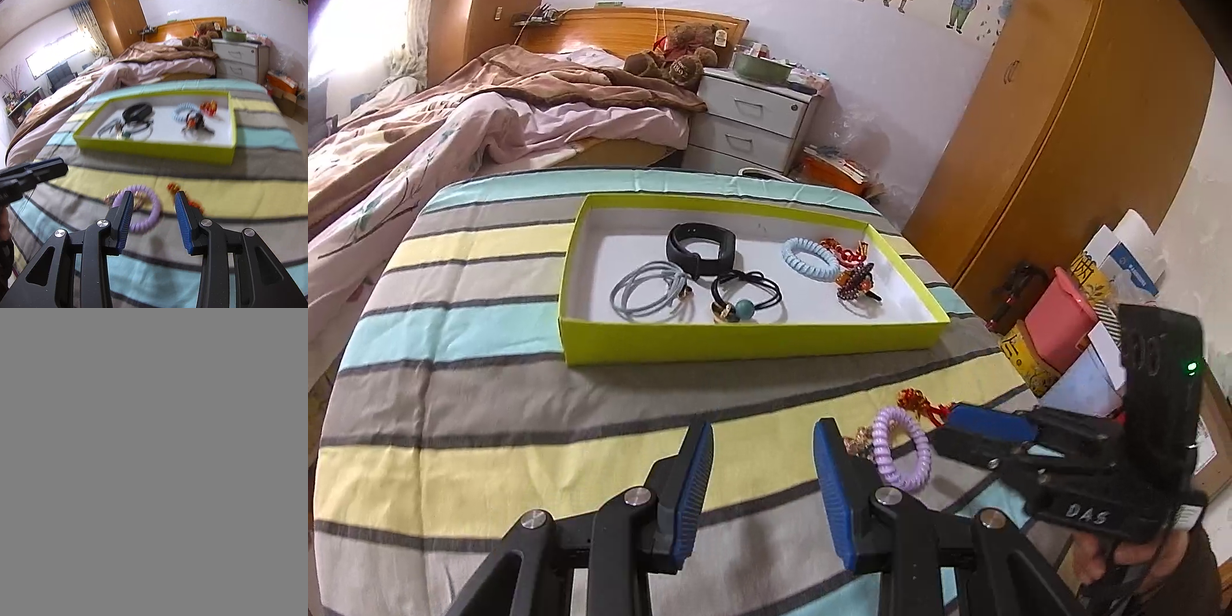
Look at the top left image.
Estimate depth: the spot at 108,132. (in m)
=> The depth is 0.281 metres.
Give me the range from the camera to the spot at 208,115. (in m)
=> Roughly 0.242 metres.
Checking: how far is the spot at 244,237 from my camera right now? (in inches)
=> Estimated at 2.3 inches.
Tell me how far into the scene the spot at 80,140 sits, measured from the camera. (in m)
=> 0.245 metres, roughly.
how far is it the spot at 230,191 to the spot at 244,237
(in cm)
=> roughly 9.0 centimetres
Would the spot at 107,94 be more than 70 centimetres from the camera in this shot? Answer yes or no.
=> No.
